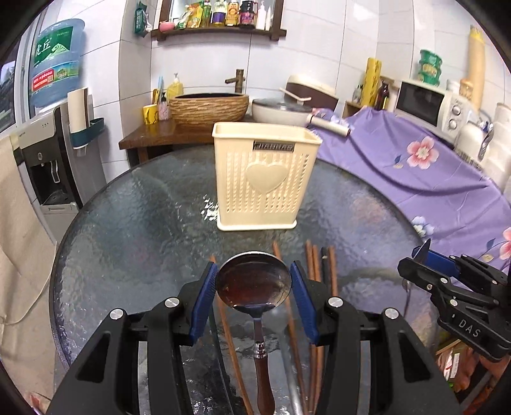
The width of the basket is 0.13 m.
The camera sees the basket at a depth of 0.26 m.
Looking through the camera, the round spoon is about 0.11 m away.
